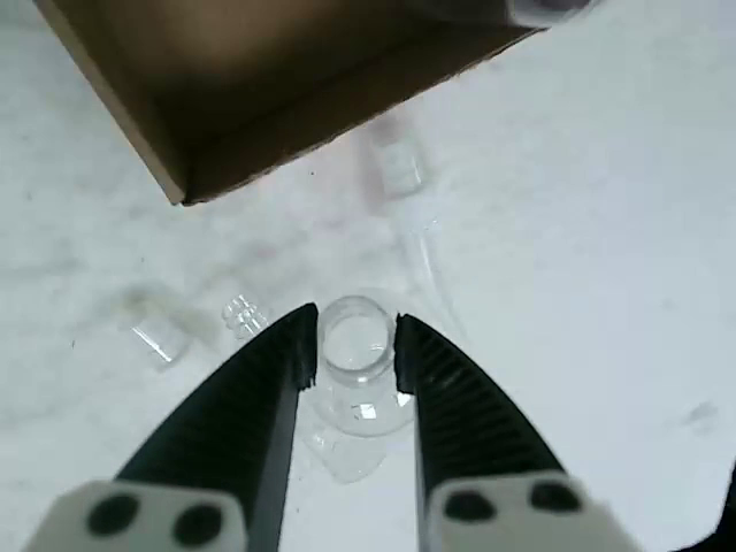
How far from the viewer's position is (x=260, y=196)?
21.9cm

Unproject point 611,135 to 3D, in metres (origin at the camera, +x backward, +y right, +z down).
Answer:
(-0.265, 0.118, -0.072)

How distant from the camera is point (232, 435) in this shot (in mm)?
94

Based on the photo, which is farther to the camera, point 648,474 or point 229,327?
point 648,474

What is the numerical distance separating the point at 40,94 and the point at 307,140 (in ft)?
0.312

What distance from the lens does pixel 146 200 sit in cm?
20.5

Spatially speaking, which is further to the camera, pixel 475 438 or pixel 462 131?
pixel 462 131

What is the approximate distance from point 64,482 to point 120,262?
116 mm

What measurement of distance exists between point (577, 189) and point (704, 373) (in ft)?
0.692

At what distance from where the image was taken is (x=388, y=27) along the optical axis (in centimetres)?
20.4

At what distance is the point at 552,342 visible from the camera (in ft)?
1.037

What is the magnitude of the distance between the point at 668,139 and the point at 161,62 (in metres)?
0.250

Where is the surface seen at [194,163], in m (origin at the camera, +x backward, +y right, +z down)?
(-0.188, -0.067, -0.041)

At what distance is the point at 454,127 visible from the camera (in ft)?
0.768

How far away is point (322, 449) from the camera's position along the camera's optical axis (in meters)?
0.291

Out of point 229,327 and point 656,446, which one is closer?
point 229,327

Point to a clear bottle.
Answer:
[351, 351]

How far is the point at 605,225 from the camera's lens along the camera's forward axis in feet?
0.950
